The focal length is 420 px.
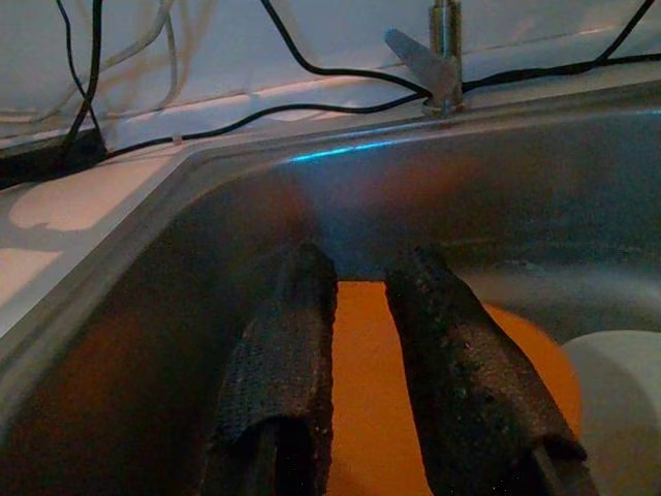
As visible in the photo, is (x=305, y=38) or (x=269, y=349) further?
(x=305, y=38)

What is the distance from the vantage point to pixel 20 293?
264 millimetres

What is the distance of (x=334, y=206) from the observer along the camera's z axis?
0.391 meters

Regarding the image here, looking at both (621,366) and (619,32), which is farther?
(619,32)

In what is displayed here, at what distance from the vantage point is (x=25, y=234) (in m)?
0.347

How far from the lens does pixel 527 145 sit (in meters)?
0.345

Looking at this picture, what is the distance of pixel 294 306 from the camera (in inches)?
2.83

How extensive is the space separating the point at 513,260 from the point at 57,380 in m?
0.370

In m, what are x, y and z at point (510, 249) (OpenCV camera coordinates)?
(0.173, 0.005, 0.393)

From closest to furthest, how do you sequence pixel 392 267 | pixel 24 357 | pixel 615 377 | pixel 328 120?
1. pixel 392 267
2. pixel 24 357
3. pixel 615 377
4. pixel 328 120

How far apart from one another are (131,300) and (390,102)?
11.70 inches

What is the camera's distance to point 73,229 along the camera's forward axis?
335 millimetres

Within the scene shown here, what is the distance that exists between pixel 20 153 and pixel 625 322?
0.626 meters

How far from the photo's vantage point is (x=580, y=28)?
1.244ft

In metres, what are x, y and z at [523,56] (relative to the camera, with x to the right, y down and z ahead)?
(0.187, -0.180, 0.396)

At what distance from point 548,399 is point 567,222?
1.188ft

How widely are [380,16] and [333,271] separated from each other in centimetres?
36.7

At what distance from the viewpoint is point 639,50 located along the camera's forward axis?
1.244ft

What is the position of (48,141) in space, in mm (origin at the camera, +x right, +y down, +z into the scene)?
(-323, -119, 476)

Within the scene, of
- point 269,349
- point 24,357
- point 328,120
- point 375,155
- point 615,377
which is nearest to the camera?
point 269,349

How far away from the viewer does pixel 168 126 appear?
0.467 m

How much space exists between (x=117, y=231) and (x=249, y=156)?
13.8 cm

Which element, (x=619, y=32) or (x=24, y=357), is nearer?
(x=24, y=357)
